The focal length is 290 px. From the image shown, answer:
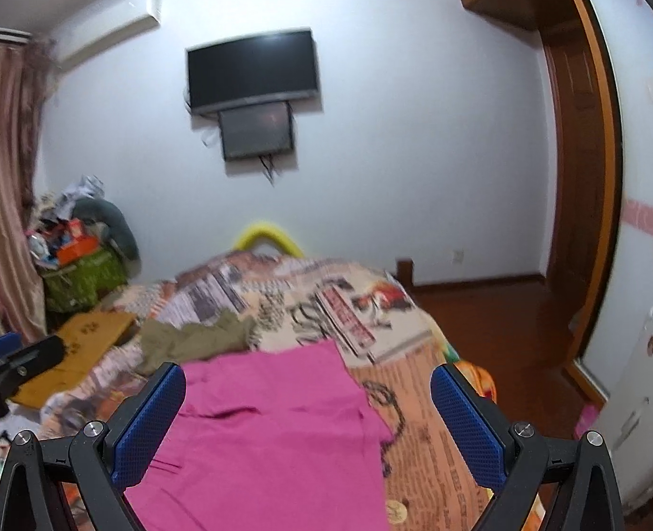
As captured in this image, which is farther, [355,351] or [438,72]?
[438,72]

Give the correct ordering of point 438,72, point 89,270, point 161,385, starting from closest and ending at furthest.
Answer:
point 161,385, point 89,270, point 438,72

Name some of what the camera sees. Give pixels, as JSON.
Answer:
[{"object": "white cabinet", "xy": [648, 408]}]

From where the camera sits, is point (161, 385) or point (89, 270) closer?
point (161, 385)

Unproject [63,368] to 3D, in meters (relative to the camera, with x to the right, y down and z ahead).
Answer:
(-0.754, 0.284, 0.548)

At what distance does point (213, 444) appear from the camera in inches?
12.13

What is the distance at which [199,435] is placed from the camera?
1.059 ft

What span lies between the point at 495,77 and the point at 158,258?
259.1cm

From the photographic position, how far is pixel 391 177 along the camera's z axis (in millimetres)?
1663

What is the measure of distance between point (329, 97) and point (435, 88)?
668 mm

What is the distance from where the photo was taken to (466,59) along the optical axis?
1410 millimetres

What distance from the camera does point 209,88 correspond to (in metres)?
1.33

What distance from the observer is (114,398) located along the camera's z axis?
1.420ft

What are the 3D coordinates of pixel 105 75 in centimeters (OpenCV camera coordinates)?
(-143.3, -132.5, 122.8)

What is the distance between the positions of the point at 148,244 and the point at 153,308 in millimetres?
847

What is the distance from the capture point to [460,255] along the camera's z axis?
187.9cm

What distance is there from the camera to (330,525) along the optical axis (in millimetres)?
213

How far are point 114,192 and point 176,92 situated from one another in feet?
2.49
